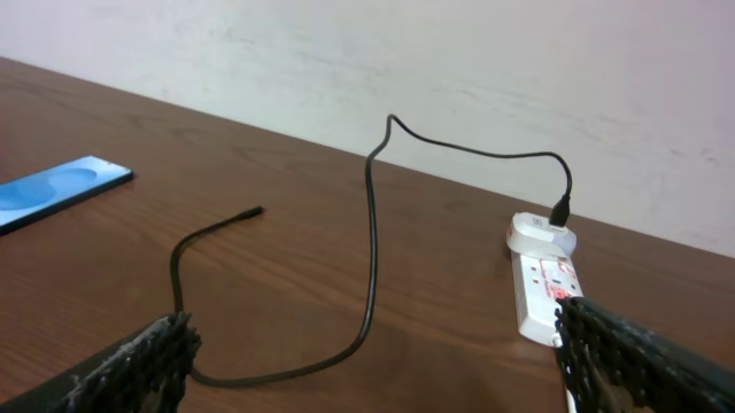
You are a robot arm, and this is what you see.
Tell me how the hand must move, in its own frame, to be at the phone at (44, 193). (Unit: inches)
left: 13.2 inches; down: 3.1 inches; forward: 11.0 inches
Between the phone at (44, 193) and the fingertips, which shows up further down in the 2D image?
the fingertips
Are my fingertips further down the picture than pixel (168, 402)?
no
